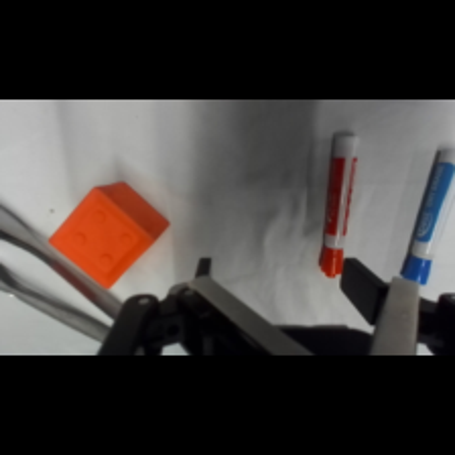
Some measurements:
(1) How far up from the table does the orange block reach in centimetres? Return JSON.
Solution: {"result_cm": 5.1}
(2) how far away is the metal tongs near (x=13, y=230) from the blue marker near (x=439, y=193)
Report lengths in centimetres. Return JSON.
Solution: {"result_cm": 38.9}
